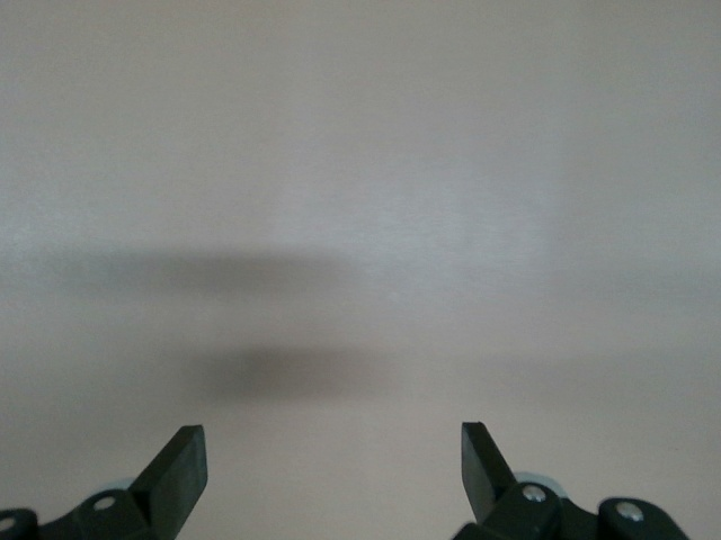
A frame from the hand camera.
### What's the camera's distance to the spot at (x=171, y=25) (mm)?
Approx. 289 millimeters

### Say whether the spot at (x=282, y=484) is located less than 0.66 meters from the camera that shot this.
Yes

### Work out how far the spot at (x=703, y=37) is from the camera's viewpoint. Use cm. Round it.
Approx. 31 centimeters

